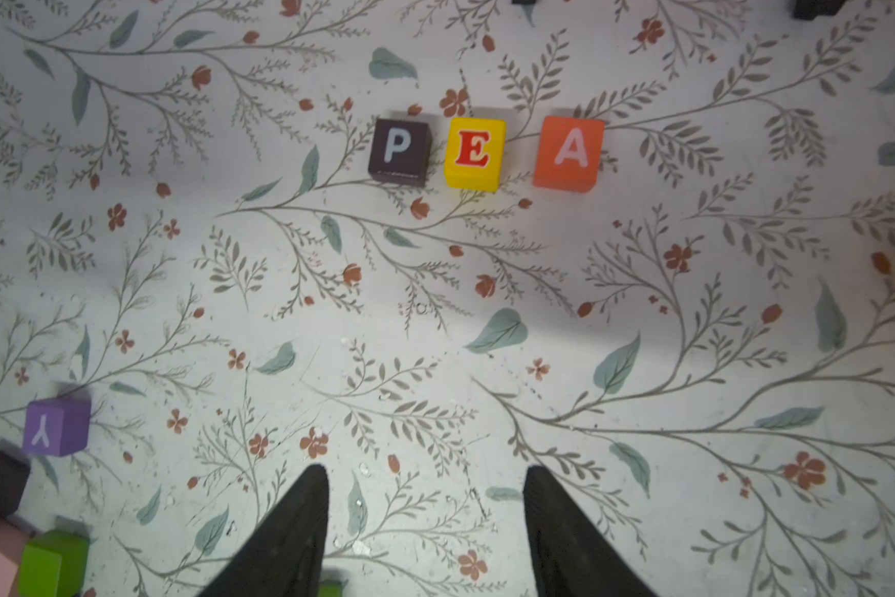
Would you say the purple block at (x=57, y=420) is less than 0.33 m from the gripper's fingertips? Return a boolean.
true
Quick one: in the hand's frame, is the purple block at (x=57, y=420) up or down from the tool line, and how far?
down 74 mm
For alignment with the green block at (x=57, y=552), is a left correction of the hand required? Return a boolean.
true
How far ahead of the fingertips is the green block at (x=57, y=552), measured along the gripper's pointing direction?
57 mm
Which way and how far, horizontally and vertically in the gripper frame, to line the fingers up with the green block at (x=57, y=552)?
left 226 mm, then down 137 mm
